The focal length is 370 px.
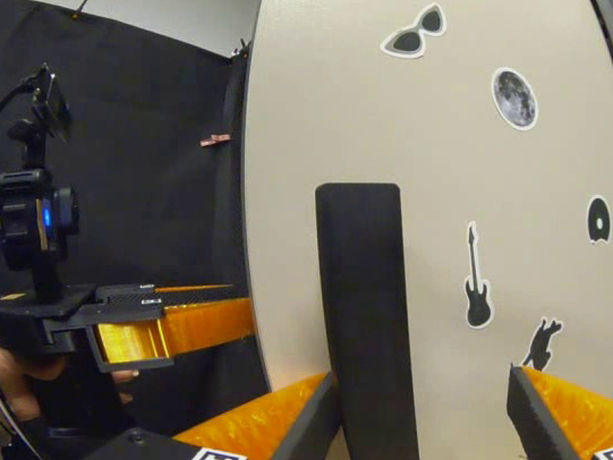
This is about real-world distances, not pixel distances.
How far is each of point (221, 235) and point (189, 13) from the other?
127.8 cm

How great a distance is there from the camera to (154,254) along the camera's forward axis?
1.031m

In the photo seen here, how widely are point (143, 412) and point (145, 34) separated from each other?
1.420 meters

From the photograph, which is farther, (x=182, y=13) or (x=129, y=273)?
(x=182, y=13)

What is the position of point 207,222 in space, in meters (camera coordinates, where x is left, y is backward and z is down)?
(0.320, -1.146, -0.023)

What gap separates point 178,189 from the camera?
3.678ft

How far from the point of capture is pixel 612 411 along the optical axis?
0.070 meters

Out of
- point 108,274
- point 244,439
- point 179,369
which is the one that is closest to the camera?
point 244,439

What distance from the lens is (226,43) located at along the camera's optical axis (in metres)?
1.526

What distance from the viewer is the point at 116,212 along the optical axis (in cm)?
95.2

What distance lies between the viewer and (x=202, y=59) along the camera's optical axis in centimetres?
131.1

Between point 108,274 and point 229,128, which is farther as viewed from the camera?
point 229,128

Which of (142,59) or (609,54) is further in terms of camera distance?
(142,59)

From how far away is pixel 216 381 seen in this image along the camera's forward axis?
44.20 inches

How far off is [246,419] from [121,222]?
100.7cm

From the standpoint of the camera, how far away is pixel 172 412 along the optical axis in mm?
1012

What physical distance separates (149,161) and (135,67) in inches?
16.29

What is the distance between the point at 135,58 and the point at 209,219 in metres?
0.728

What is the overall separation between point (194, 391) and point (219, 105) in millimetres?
1161

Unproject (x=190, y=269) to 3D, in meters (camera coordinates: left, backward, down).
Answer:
(0.363, -1.090, 0.136)

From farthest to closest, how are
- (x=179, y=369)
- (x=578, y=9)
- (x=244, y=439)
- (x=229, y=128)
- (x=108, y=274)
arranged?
(x=229, y=128) → (x=179, y=369) → (x=108, y=274) → (x=578, y=9) → (x=244, y=439)

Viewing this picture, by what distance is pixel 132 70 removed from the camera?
109.3 cm

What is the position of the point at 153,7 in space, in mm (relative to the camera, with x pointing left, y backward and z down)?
(816, -1305, -1110)
